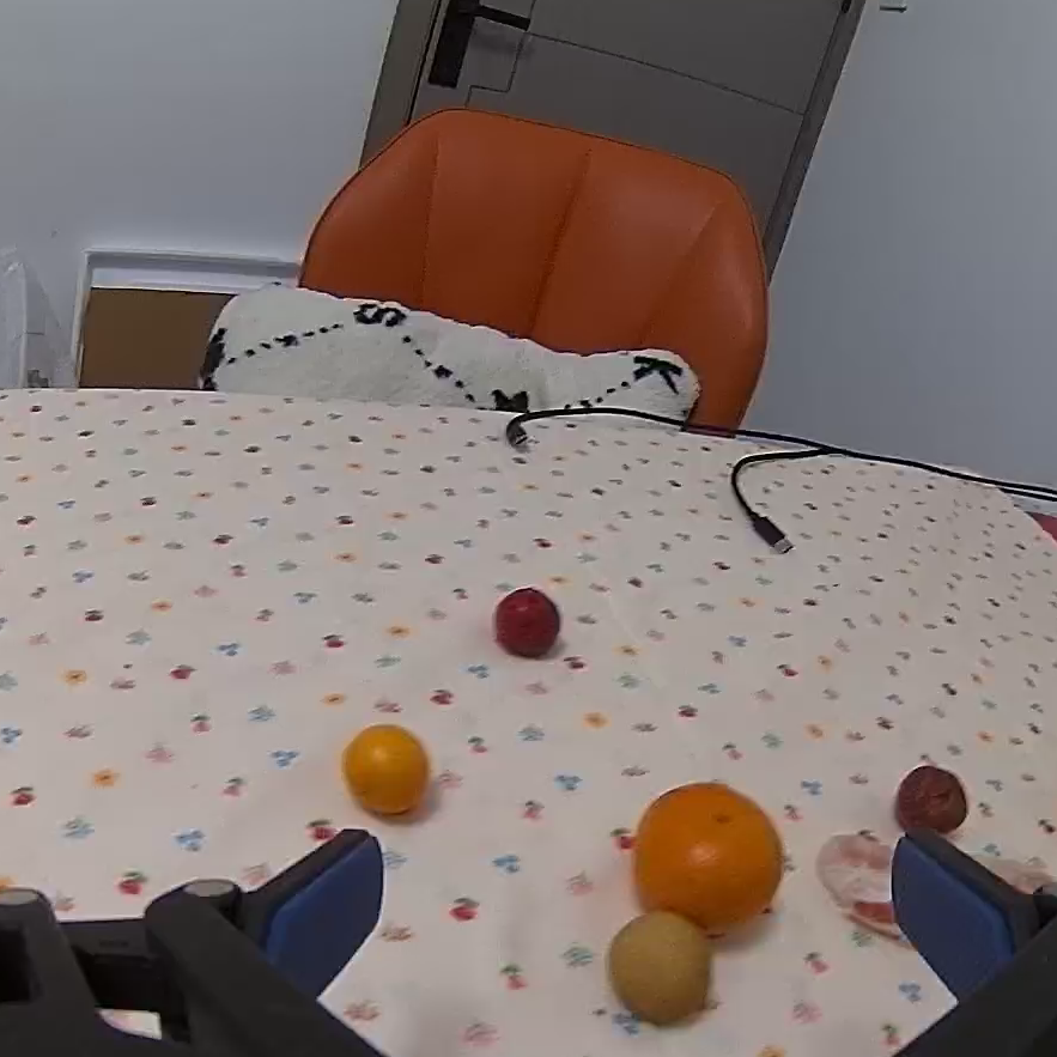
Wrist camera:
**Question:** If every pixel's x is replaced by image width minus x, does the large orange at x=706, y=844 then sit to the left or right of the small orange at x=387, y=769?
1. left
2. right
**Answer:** 1

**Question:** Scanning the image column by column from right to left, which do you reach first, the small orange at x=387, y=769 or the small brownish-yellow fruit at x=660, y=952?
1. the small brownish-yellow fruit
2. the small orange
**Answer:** 1

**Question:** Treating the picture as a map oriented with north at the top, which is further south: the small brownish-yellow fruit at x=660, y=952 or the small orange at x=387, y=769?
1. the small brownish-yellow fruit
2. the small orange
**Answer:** 1

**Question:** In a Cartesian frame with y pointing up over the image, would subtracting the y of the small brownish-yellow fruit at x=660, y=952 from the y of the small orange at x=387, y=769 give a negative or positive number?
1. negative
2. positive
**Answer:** 2

